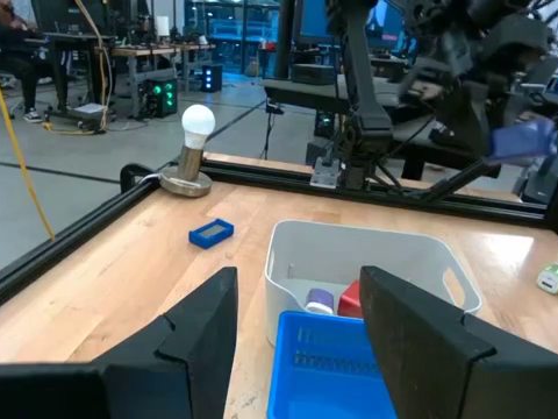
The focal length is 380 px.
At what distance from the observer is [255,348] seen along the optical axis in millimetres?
368

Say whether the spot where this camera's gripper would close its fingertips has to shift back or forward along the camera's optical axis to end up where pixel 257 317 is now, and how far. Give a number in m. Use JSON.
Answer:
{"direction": "forward", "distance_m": 0.299}

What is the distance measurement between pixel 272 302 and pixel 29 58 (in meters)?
4.473

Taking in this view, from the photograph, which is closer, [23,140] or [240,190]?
[240,190]

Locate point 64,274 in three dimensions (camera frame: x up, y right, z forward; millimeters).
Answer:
(-78, -261, 444)

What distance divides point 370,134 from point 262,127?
3.713 meters

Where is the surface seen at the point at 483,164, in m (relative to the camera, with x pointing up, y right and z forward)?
(0.078, 0.355, 0.671)

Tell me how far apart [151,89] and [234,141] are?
172.0 centimetres

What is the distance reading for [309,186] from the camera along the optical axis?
2.408ft

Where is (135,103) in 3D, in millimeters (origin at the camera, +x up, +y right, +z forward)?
(1285, -1737, 4476)

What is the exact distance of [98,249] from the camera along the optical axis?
1.634 feet

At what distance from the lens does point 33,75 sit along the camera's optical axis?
147.85 inches

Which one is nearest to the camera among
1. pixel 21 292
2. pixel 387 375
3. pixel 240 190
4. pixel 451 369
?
pixel 451 369

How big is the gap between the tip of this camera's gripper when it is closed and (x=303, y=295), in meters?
0.349

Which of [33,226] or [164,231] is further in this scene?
[33,226]

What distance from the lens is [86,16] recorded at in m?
3.611

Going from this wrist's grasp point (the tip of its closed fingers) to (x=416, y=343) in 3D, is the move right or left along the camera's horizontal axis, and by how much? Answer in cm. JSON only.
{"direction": "right", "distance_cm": 2.2}

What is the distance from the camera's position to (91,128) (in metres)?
4.023

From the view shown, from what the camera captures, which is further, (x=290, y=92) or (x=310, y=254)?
(x=290, y=92)

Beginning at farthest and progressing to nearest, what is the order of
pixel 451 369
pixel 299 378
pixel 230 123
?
pixel 230 123 > pixel 299 378 > pixel 451 369

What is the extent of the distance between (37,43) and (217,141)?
6.719 ft

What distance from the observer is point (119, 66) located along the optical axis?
14.721 ft

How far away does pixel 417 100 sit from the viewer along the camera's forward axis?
452 millimetres

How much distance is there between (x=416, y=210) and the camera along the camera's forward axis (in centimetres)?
71.1

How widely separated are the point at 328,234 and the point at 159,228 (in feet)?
0.867

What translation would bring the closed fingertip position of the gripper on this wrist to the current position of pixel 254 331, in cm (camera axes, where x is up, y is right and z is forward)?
(-10.6, -3.1, 28.0)

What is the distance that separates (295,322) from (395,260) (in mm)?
180
